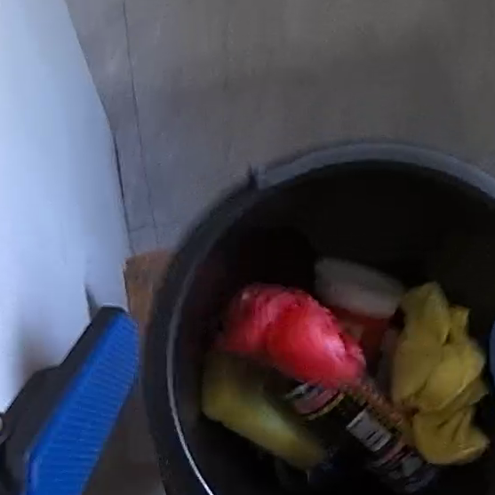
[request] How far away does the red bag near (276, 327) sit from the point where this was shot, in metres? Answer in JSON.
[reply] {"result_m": 0.30}
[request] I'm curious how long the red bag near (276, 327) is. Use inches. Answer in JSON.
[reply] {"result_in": 3}
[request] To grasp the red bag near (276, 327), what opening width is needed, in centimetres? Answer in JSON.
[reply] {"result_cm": 5}
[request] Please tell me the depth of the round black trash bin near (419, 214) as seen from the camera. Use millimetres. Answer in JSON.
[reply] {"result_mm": 333}
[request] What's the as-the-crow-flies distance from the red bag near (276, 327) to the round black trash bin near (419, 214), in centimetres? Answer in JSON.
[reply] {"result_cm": 11}
